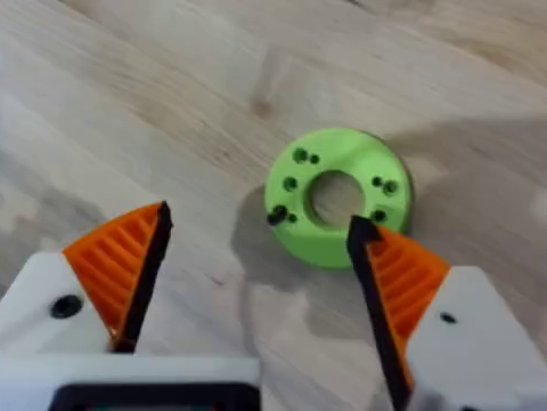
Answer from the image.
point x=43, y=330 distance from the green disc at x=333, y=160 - 17.7 centimeters
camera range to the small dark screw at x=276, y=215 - 26.3 centimeters
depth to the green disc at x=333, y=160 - 25.2 centimeters
